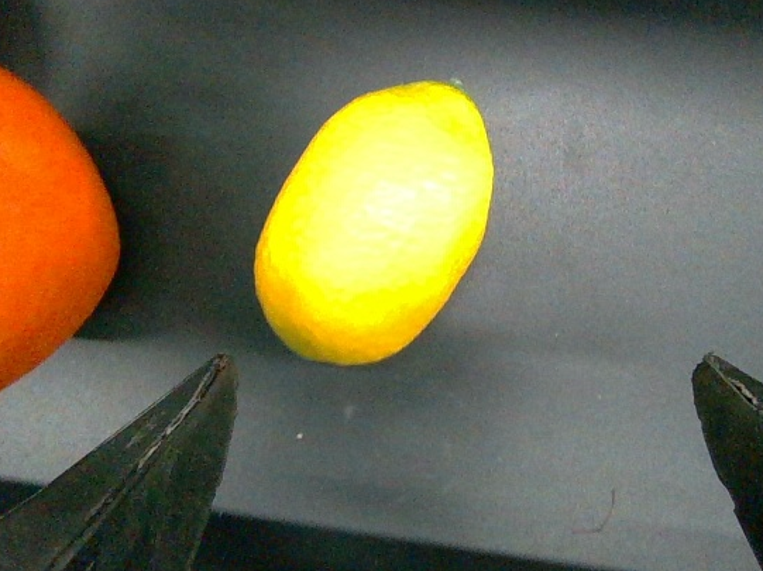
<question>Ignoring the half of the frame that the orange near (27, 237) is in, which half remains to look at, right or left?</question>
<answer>right</answer>
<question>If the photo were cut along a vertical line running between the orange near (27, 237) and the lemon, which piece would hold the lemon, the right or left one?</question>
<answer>right</answer>
